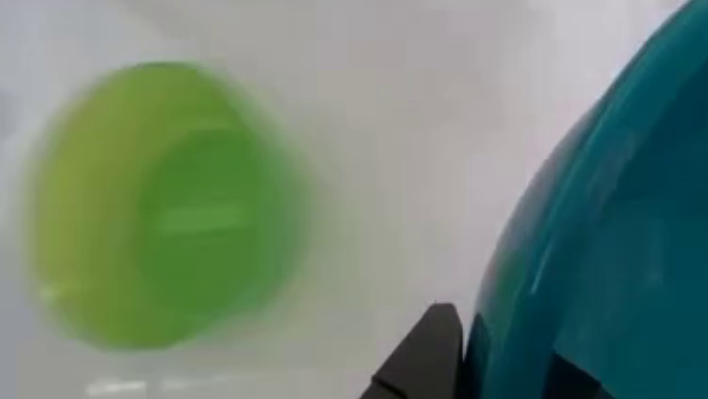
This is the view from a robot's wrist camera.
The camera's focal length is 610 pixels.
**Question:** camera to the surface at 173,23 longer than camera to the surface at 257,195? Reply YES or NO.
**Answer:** YES

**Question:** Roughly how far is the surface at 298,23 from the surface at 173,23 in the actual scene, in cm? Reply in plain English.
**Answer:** The surface at 173,23 lies at a distance from the surface at 298,23 of about 7.7cm.

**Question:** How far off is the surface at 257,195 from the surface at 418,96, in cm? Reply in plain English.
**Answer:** The direct distance between the surface at 418,96 and the surface at 257,195 works out to 9.3cm.

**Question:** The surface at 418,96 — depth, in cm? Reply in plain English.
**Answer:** The range from the camera to the surface at 418,96 is 29.1cm.

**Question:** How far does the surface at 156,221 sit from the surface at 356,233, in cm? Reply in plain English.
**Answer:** As the crow flies, the surface at 356,233 to the surface at 156,221 is 10.8cm.

